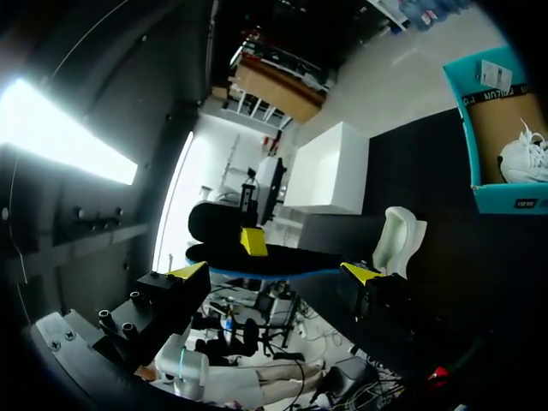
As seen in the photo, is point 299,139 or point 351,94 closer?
point 351,94

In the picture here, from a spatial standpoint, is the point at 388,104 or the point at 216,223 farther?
the point at 388,104

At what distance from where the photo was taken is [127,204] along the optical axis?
3250 mm

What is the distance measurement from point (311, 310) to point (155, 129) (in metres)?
4.94

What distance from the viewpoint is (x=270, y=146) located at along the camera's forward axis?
17.438 feet

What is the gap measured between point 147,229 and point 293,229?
4.13m

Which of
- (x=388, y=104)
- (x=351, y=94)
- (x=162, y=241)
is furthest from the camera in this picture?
(x=162, y=241)

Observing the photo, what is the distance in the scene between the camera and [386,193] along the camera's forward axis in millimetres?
483

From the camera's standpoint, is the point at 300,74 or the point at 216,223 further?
the point at 300,74

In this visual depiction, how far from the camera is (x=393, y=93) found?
1.37 m

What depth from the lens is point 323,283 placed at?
63.3 cm

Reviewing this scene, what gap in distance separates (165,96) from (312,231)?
4.60 metres

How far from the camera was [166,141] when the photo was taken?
431.1 cm

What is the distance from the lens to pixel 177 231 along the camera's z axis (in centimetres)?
444.9

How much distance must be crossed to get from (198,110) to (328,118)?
392.7cm

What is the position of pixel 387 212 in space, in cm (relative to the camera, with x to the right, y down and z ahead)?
(24.9, 2.4, 34.9)

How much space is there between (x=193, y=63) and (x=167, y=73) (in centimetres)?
63.0

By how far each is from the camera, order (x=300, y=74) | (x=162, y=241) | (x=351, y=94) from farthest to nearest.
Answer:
1. (x=162, y=241)
2. (x=300, y=74)
3. (x=351, y=94)

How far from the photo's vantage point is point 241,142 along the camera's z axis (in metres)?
5.03

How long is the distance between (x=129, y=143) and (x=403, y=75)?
179.93 inches

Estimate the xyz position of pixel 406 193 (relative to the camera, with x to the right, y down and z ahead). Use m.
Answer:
(0.366, -0.025, 0.412)

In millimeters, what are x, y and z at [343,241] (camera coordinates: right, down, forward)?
(246, 144, 611)

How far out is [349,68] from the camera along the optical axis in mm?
2314
